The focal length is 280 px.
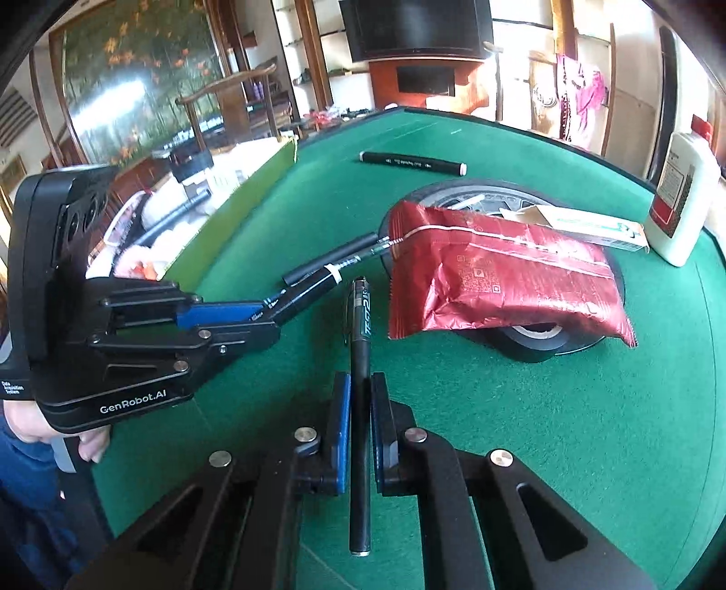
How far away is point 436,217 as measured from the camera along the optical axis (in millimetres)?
147

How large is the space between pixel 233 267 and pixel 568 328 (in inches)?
10.55

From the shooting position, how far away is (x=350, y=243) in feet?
0.723

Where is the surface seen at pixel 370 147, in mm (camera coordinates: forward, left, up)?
(397, -18, 258)

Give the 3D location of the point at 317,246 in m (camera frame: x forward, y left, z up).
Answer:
(0.240, 0.037, 0.054)

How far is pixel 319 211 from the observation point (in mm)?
280

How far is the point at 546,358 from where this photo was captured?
0.135m

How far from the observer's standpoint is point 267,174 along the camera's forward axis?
318 millimetres

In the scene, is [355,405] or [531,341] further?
[531,341]

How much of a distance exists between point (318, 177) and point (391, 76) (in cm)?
234.5

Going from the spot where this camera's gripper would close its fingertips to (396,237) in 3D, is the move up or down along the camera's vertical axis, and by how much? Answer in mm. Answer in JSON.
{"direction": "up", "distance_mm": 76}

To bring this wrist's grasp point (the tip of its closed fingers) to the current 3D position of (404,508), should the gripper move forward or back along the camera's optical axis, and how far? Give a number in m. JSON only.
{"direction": "back", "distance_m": 0.024}

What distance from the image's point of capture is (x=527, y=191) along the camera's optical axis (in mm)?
259

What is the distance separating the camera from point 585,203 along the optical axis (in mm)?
240

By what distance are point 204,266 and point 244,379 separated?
0.136 meters

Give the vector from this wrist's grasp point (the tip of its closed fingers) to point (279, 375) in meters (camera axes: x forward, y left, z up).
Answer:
(0.034, 0.050, -0.004)

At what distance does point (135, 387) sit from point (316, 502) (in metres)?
0.098

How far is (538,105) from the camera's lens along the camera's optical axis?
669 millimetres

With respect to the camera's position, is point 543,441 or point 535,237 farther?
point 535,237

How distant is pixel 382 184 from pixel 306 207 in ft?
0.301

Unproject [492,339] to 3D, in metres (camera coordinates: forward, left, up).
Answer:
(0.151, -0.078, -0.018)

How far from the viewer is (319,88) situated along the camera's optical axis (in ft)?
7.153

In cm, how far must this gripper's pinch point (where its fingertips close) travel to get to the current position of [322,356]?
4.6

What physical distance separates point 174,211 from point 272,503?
327 millimetres

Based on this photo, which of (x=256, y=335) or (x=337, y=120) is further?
(x=337, y=120)

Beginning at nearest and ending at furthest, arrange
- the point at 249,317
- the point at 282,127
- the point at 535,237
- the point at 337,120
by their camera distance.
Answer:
1. the point at 535,237
2. the point at 249,317
3. the point at 282,127
4. the point at 337,120

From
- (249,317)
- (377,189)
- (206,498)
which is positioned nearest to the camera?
(206,498)
